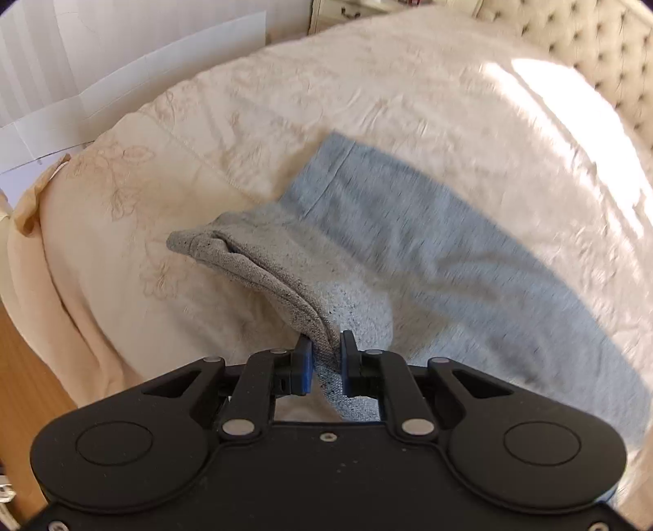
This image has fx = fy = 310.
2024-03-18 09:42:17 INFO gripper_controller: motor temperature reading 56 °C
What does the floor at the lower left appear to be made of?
Wood or a wood-look laminate
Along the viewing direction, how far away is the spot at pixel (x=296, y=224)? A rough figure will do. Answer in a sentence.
The depth is 344 mm.
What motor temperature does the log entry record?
The log entry records a motor temperature of 56 °C.
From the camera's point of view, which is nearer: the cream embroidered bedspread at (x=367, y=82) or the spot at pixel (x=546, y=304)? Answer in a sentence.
The spot at pixel (x=546, y=304) is closest.
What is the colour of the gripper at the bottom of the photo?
The gripper is predominantly black.
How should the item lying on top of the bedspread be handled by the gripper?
Pinch a fold gently and lift slowly.
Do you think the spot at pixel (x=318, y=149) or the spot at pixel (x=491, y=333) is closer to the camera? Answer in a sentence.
The closer one is the spot at pixel (x=491, y=333).
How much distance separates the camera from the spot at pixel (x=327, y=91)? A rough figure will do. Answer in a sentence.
The camera is 490 mm from the spot at pixel (x=327, y=91).
